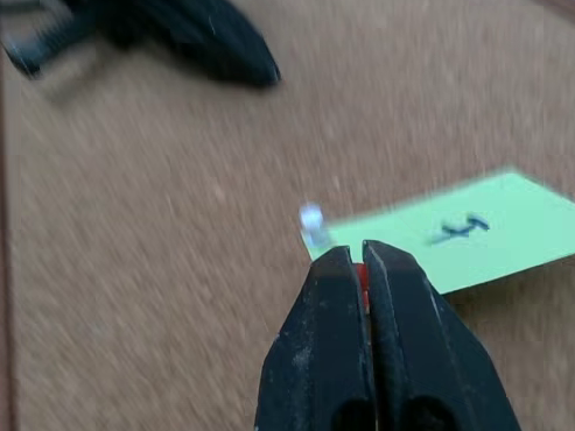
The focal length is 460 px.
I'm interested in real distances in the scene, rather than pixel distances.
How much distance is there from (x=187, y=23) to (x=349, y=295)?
6.23 inches

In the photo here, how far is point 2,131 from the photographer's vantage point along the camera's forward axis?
0.20 meters

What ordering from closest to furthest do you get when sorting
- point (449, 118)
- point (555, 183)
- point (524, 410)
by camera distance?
point (524, 410) → point (555, 183) → point (449, 118)

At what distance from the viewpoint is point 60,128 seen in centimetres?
19.4

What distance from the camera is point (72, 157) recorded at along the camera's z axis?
7.14 inches

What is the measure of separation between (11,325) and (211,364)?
6.3cm

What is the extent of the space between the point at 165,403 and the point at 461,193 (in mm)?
111

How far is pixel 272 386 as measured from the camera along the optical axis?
0.06 meters

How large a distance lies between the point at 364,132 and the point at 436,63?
57 millimetres

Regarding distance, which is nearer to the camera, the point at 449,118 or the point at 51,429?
the point at 51,429

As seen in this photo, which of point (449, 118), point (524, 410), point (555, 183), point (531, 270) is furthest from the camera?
point (449, 118)

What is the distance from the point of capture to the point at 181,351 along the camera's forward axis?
0.13 meters

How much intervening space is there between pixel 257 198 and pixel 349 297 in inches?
3.56

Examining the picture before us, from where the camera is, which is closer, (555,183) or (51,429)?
(51,429)

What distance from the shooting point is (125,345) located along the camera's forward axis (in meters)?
0.13

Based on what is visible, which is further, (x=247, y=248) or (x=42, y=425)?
(x=247, y=248)

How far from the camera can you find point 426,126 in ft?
0.58

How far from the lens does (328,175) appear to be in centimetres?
16.4

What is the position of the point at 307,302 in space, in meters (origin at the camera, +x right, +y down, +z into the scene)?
(0.003, 0.014, 0.075)

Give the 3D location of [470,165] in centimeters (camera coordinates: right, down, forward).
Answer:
(6.6, -1.8, 16.2)

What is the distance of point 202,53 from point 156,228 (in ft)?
0.28

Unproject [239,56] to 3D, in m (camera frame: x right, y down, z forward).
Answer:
(-0.020, -0.066, 0.191)

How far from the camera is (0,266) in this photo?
0.15m
